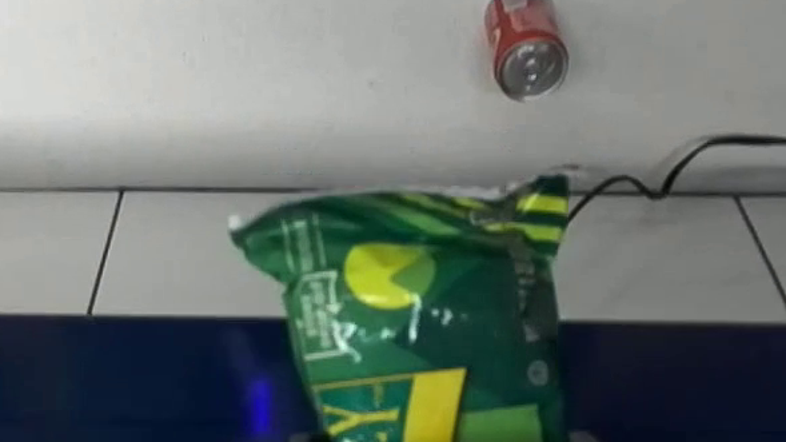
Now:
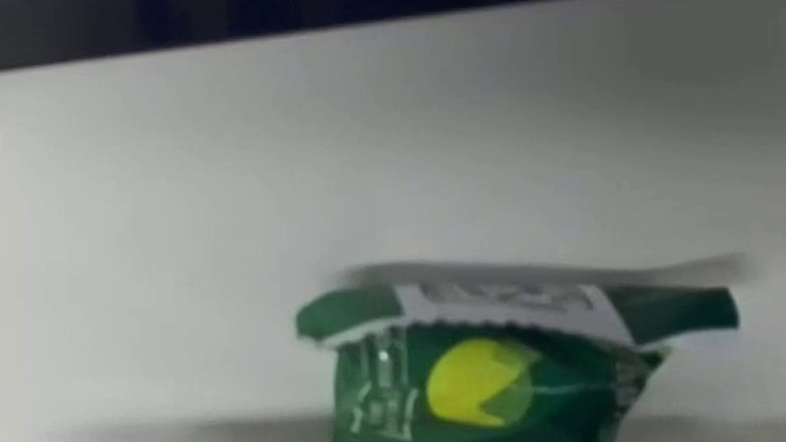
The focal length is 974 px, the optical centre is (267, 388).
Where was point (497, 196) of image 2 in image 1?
out of view
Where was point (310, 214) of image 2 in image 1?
out of view
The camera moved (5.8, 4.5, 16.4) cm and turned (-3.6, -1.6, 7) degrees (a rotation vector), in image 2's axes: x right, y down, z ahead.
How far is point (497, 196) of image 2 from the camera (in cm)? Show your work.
In image 1: out of view, so can't triangulate
Depth by eye ≈ 13.5 cm
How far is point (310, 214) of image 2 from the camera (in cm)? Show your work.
In image 1: out of view, so can't triangulate
Depth by eye ≈ 13.7 cm
